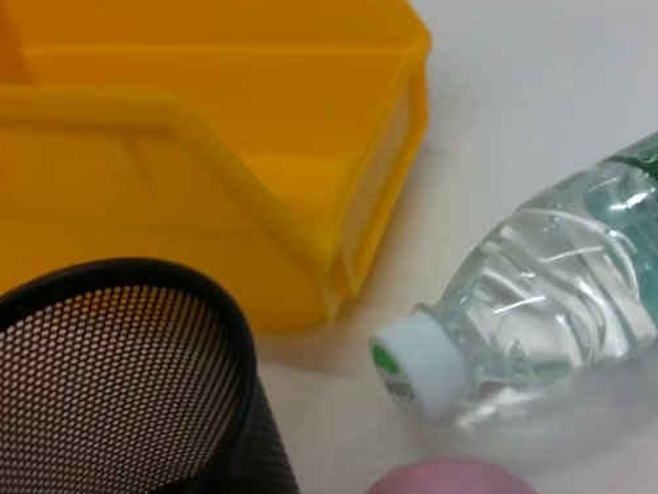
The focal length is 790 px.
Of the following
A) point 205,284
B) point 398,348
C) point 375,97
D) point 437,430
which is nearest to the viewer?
point 205,284

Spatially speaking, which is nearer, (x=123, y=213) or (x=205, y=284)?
(x=205, y=284)

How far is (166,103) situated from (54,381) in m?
0.082

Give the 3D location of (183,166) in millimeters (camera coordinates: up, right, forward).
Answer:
(25, -45, 242)

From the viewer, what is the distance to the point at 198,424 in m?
0.229

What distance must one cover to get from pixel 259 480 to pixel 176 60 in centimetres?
25.2

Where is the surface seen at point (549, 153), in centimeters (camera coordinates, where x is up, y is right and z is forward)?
(4.2, 9.9, 36.2)

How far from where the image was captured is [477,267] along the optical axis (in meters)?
0.252

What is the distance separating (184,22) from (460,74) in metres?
0.151

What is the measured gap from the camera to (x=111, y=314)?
20.1 centimetres

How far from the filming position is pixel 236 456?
153 millimetres

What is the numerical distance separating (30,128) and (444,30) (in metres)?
0.280

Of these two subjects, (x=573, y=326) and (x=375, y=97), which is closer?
(x=573, y=326)

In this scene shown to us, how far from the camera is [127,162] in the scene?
0.248 metres

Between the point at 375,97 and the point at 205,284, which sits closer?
the point at 205,284

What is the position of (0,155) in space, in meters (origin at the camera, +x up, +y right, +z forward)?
(0.031, -0.112, 0.267)

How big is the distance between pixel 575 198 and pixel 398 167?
0.274 feet

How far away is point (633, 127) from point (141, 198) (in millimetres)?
228

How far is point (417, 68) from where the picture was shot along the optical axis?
326 millimetres

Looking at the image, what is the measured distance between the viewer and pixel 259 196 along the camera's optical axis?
9.44 inches

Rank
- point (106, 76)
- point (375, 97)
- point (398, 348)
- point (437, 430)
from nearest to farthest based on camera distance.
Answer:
point (398, 348), point (437, 430), point (375, 97), point (106, 76)

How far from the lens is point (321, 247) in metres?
0.250

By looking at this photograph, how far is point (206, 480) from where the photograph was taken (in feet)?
0.479
